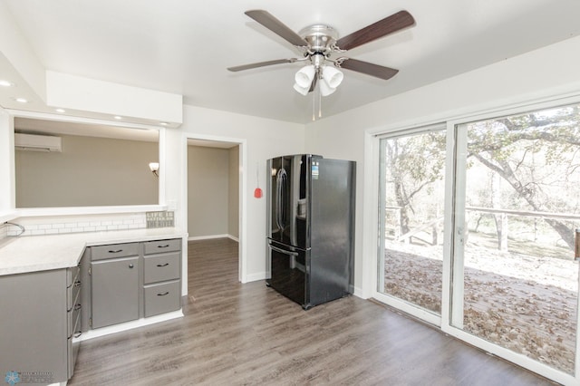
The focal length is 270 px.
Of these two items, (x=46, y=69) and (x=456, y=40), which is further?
(x=46, y=69)

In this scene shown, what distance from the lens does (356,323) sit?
2781 millimetres

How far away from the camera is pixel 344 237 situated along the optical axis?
11.2ft

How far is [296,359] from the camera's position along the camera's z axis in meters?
2.21

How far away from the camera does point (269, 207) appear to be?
3.79 m

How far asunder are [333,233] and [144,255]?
6.83ft

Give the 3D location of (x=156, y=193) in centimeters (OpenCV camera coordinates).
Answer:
(-164, 1, 330)

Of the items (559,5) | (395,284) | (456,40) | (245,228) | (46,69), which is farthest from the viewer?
(245,228)

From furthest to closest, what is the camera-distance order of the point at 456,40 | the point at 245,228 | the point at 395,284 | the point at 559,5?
the point at 245,228, the point at 395,284, the point at 456,40, the point at 559,5

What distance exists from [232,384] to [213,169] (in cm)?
569

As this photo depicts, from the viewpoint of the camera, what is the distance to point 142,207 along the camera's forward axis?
123 inches

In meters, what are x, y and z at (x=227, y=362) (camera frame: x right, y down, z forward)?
(-0.50, 1.36, 2.16)

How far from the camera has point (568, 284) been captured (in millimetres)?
1975

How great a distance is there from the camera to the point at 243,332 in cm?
259

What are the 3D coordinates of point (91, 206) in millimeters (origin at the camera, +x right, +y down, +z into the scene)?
(-2149, 143, 2926)

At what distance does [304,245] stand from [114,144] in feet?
8.33

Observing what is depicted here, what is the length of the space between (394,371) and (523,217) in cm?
160

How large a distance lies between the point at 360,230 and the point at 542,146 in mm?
1918

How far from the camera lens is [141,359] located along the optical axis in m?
2.17

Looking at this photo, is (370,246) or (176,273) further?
(370,246)

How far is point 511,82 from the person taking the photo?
2.13 metres

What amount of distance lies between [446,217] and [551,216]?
0.74 meters

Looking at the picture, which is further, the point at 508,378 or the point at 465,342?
the point at 465,342
